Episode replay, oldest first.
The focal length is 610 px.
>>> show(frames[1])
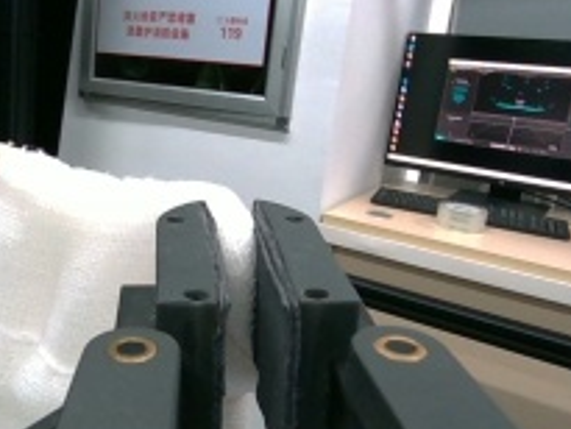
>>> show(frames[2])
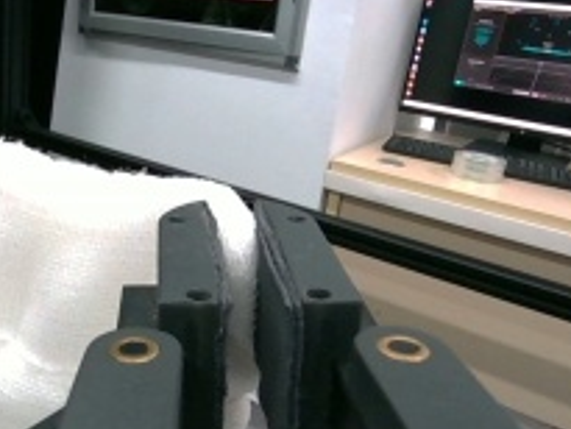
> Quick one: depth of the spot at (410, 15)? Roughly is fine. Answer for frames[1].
6 ft
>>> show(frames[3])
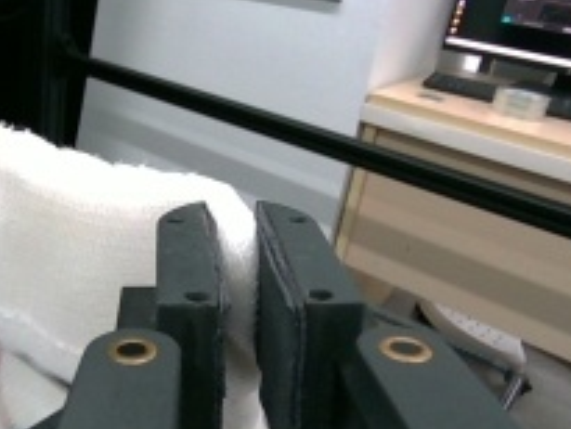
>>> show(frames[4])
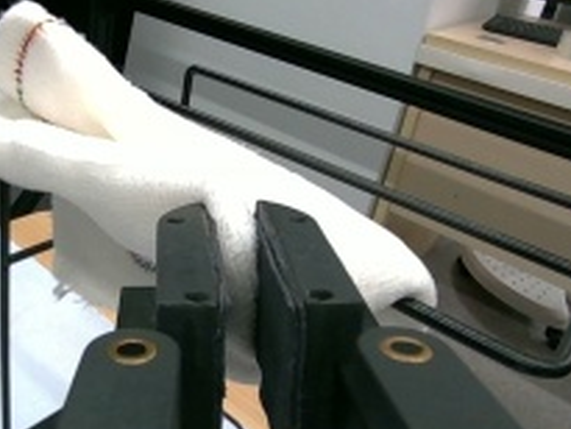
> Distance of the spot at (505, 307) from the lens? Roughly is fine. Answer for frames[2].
4 ft
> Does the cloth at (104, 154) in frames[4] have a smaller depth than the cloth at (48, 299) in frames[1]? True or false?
true
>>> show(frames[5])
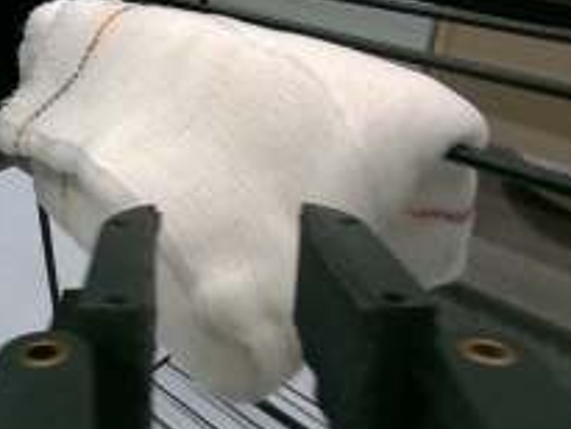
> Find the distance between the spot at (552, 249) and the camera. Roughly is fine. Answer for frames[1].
4 ft
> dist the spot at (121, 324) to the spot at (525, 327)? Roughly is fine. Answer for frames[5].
5 ft
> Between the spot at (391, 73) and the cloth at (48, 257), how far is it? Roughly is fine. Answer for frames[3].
4 ft
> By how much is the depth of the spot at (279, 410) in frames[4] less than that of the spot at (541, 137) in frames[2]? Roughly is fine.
5 ft
